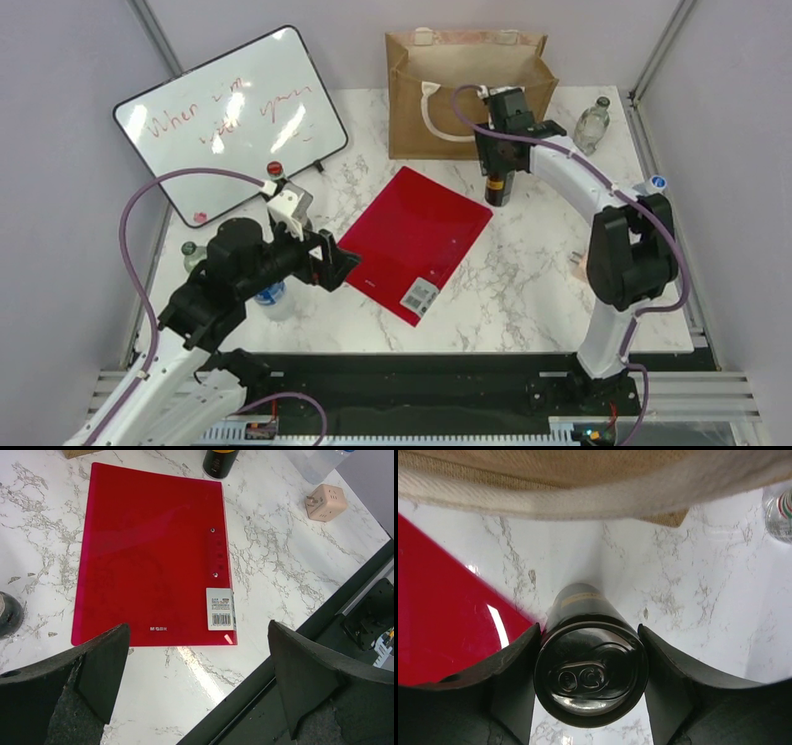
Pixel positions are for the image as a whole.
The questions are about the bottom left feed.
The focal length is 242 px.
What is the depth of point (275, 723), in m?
0.37
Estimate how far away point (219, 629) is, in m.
0.38
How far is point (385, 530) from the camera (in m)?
0.66
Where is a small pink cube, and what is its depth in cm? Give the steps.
Location: (326, 502)
Edge pixels: (315, 489), (335, 517)
Apparent size = √((335 - 315)² + (517 - 489)²) = 34 px
Actual size ≈ 7.6 cm
Distance from the camera = focal length · actual size / apparent size = 242 · 7.6 / 34 = 54.1 cm
